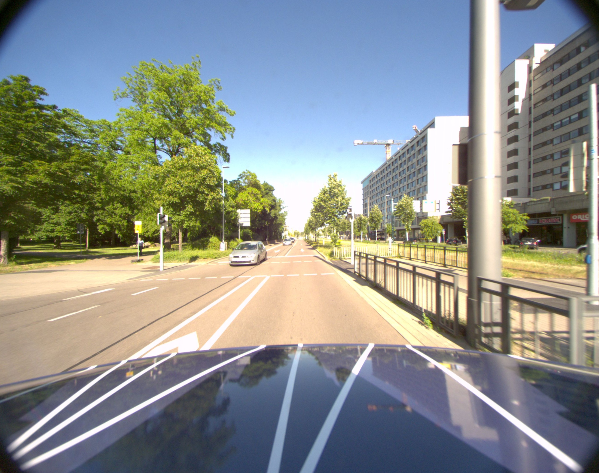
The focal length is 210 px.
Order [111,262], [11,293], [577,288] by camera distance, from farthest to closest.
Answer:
[111,262]
[11,293]
[577,288]

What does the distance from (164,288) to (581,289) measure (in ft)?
44.5

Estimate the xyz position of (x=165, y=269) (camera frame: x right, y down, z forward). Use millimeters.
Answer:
(-8182, 1837, 12761)

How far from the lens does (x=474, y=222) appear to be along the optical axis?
2712 mm

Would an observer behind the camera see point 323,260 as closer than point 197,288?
No

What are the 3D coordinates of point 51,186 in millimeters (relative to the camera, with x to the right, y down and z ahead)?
(-15250, -3185, 12890)

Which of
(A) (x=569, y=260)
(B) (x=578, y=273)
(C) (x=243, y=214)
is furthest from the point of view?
(C) (x=243, y=214)

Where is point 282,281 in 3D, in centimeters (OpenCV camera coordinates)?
(-69, 168, 825)

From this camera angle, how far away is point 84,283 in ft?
29.2

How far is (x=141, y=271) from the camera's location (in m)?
11.7

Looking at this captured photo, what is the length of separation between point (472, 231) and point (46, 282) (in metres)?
14.8

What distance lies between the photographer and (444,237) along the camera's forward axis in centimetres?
4712

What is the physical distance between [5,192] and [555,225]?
60740 millimetres

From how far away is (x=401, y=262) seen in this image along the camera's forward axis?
13.0 m

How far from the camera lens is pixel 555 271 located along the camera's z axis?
927 centimetres

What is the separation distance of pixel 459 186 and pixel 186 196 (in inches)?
729

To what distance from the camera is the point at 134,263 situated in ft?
48.4

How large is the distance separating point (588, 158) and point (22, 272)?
23.7 meters

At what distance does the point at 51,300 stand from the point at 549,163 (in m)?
65.8

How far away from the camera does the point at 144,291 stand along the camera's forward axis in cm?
744

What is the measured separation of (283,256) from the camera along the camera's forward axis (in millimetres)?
18355

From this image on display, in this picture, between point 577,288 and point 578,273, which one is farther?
point 578,273

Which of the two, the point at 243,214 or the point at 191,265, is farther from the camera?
the point at 243,214
